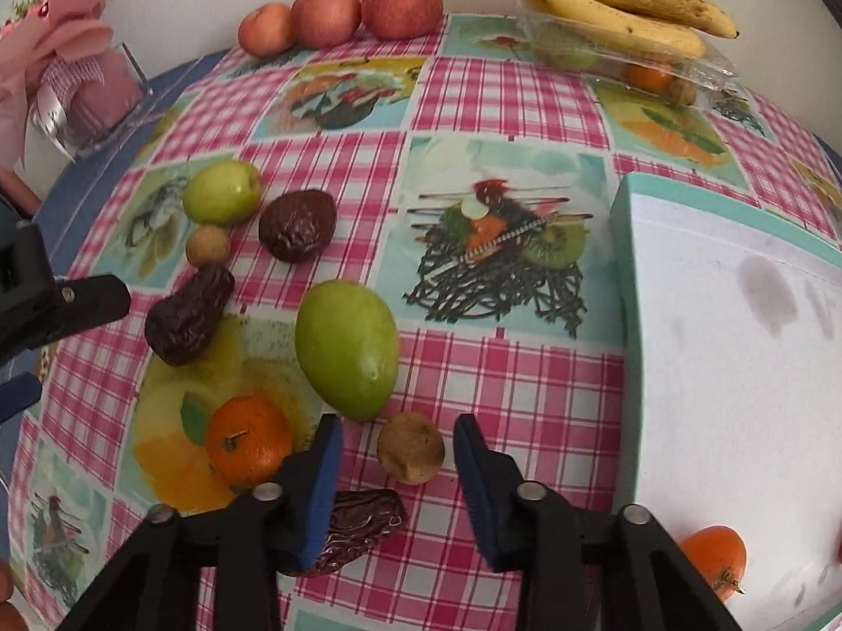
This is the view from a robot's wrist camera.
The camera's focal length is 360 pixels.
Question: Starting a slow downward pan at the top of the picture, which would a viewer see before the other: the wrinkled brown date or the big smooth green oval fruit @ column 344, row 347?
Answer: the big smooth green oval fruit

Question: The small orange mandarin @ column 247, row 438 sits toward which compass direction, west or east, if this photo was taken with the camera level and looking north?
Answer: west

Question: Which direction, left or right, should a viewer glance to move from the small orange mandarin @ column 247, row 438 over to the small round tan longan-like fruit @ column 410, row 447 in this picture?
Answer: right

